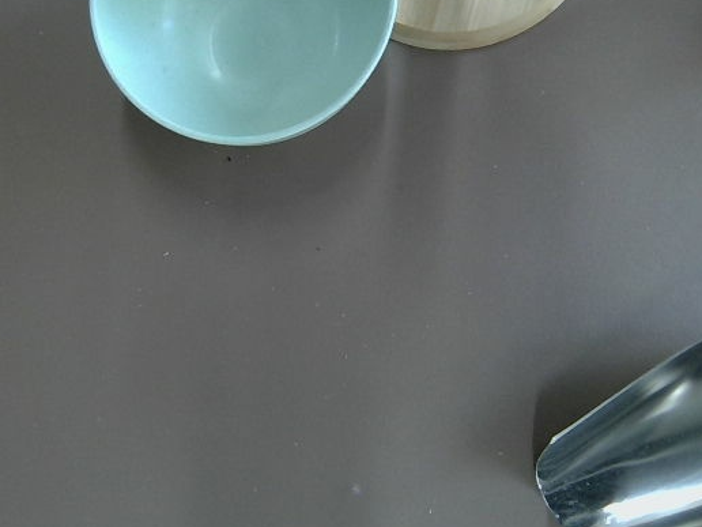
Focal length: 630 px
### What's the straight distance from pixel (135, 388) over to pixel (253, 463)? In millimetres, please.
They're about 71 millimetres apart.

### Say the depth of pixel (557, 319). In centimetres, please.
The depth is 30.9 centimetres.

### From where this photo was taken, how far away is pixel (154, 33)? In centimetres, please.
It's 29.4 centimetres away.

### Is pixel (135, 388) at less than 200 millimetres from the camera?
nope

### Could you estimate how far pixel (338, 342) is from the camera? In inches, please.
It's 12.3 inches away.

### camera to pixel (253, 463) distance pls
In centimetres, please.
The depth is 31.4 centimetres.

